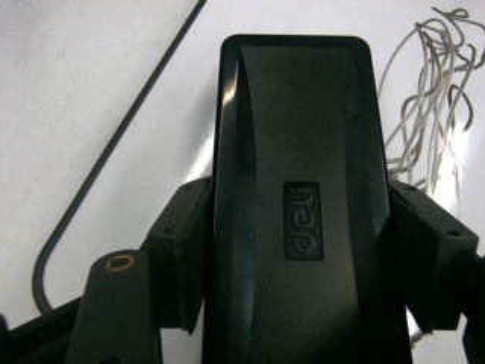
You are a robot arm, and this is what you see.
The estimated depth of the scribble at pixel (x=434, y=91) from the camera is 13 centimetres.
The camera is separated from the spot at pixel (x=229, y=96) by 9 centimetres.
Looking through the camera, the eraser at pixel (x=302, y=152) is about 8 centimetres away.
